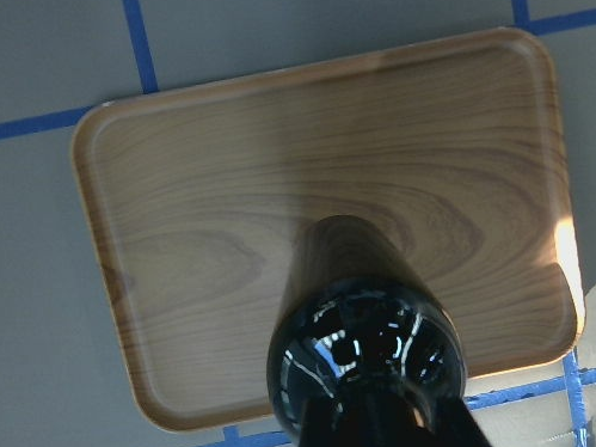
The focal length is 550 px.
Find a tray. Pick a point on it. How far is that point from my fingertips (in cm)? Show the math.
Where the fingertips would meet: pixel (385, 430), depth: about 16.0 cm
Tray: pixel (430, 140), depth: about 36.1 cm
Ahead = object depth - fingertip depth = 36.1 - 16.0 = 20.1 cm
Right of the fingertips: about 4.4 cm
Down from the fingertips: about -11.7 cm
Distance = sqrt(ahead^2 + right^2 + down^2) = sqrt(20.1^2 + 4.4^2 + (-11.7)^2) = 23.7 cm
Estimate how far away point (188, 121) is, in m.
0.356
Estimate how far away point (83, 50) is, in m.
0.351
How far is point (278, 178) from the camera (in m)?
0.363
